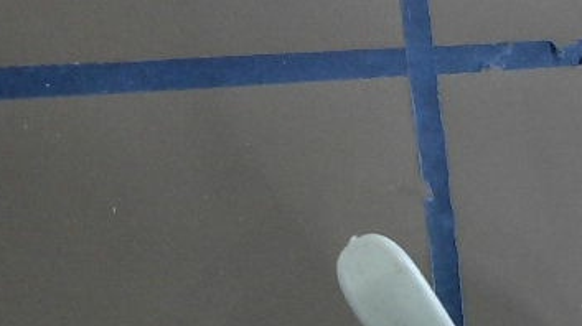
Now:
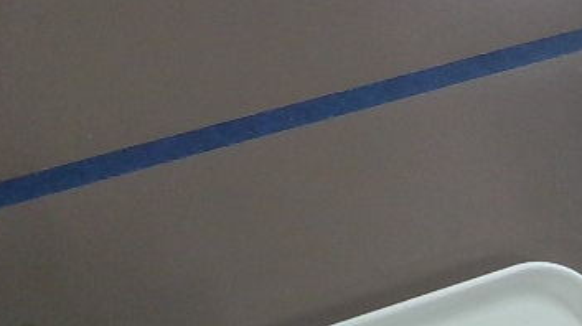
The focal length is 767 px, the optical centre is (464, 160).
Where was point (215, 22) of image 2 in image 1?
out of view
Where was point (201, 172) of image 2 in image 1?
out of view
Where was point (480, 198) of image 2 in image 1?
out of view
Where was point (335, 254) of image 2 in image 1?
out of view
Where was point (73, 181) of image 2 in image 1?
out of view
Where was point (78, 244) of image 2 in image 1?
out of view
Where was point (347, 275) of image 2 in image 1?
out of view
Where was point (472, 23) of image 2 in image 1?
out of view
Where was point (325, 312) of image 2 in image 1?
out of view
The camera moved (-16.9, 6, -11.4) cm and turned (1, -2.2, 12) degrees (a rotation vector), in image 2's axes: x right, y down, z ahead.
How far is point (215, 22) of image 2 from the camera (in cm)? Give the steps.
Same point in image 1: out of view, so can't triangulate
Depth ≈ 31.6 cm
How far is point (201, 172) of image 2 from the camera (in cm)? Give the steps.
Same point in image 1: out of view, so can't triangulate
Depth ≈ 30.3 cm
